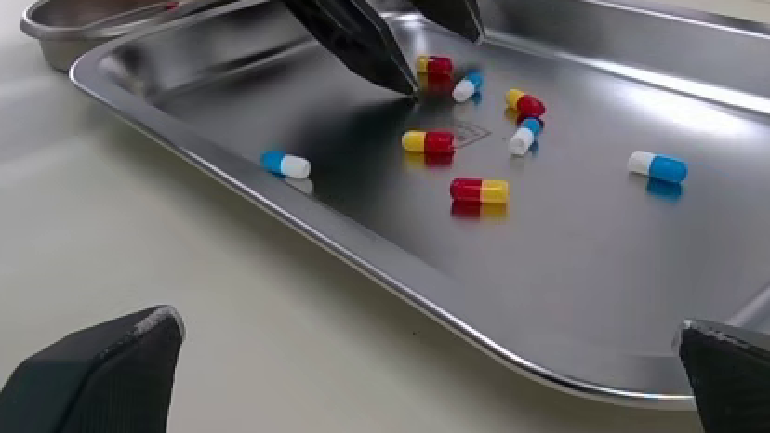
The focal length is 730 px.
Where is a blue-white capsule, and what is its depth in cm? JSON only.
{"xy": [663, 168], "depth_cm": 23.2}
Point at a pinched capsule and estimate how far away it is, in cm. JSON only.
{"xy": [521, 103], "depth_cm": 28.1}
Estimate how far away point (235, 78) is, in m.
0.34
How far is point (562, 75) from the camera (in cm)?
31.4
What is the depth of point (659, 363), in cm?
13.6
